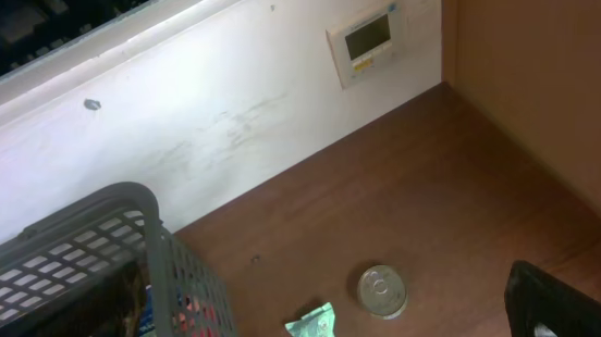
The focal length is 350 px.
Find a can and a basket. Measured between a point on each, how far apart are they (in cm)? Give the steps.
Can: at (382, 296), depth ≈ 53.0 cm
Basket: at (102, 233), depth ≈ 47.5 cm
Gap in the image plane ≈ 40.2 cm
Depth gap = 53.0 - 47.5 = 5.5 cm
Total distance = sqrt(gap in the image plane^2 + depth gap^2) = sqrt(40.2^2 + 5.5^2) = 40.6 cm
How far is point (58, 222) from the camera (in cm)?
44.1
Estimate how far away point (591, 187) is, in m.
0.536
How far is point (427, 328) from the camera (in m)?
0.519
